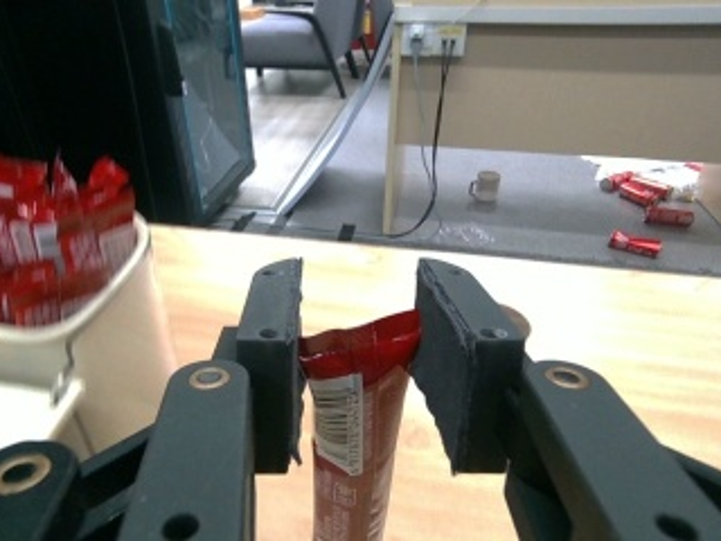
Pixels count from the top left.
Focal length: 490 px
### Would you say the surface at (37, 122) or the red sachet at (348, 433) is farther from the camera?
surface at (37, 122)

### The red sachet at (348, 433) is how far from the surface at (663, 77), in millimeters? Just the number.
1576

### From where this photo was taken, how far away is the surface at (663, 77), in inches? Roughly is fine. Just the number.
53

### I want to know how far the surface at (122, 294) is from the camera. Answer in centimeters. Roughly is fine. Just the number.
15

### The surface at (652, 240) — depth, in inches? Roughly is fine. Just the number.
66

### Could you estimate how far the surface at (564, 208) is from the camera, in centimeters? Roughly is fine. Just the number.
188

